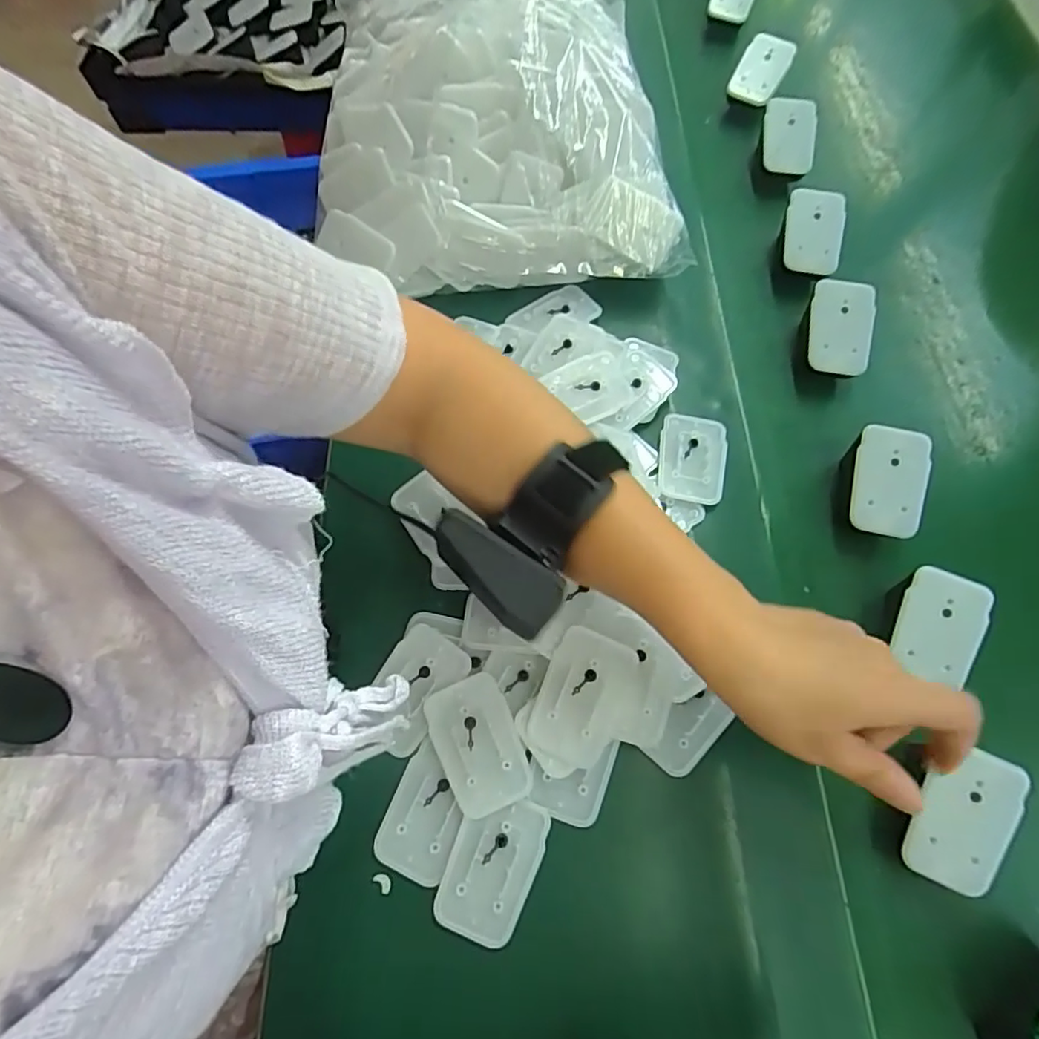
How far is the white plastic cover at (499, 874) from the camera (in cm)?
30.5
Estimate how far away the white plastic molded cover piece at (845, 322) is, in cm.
41.3
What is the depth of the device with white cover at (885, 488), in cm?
37.8
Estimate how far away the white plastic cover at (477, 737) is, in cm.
32.2
